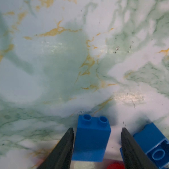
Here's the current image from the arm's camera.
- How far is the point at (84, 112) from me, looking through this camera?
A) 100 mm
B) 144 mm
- A
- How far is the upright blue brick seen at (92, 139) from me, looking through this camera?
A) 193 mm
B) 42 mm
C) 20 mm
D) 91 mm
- D
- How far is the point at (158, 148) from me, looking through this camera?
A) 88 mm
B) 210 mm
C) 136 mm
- A
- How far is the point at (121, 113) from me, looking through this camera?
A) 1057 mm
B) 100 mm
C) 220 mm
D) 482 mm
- B
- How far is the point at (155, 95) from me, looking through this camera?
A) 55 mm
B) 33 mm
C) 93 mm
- C
